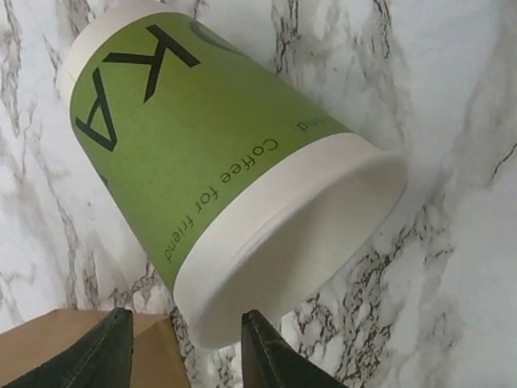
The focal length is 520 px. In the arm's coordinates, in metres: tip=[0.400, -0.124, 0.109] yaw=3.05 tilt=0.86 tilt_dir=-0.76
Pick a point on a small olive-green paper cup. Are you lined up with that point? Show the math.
Small olive-green paper cup: at (248, 192)
Spot straight below the gripper: (197, 318)
Error right in the picture ≈ 0.010 m
Error up in the picture ≈ 0.037 m
Picture right, in the arm's axes = (cos(yaw), sin(yaw)) = (cos(3.05), sin(3.05)) = (-0.996, 0.091)
Picture up, in the arm's axes = (-sin(yaw), cos(yaw)) = (-0.091, -0.996)
Move = error right × picture right + error up × picture up = 0.010 × (-0.996, 0.091) + 0.037 × (-0.091, -0.996) = (-0.013, -0.036) m
Target = tip + move = (0.400, -0.124) + (-0.013, -0.036) = (0.387, -0.160) m
Distance to move = √((-0.013)² + (-0.036)²) = 0.038 m
Lined up (within 0.02 m)? 0.038 ≥ 0.02, so no
